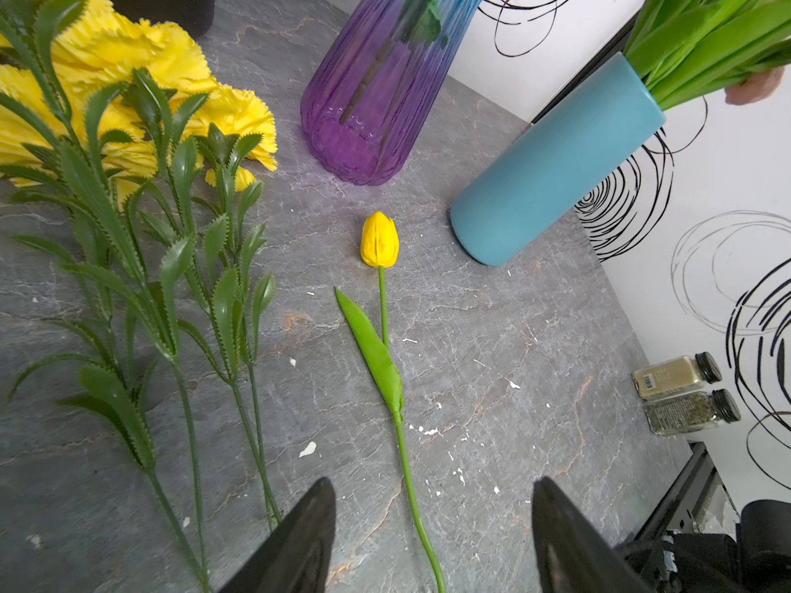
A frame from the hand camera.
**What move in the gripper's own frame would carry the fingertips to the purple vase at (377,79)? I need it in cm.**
Left by 4.6 cm; up by 11.5 cm; forward by 24.6 cm.

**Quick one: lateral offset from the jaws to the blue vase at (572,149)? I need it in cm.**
Right by 12.5 cm.

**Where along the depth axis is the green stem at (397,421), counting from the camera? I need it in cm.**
24.6 cm.

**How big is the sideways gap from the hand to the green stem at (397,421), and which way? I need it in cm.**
Left by 2.8 cm.

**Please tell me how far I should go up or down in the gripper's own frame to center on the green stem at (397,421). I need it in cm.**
Down by 9.8 cm.

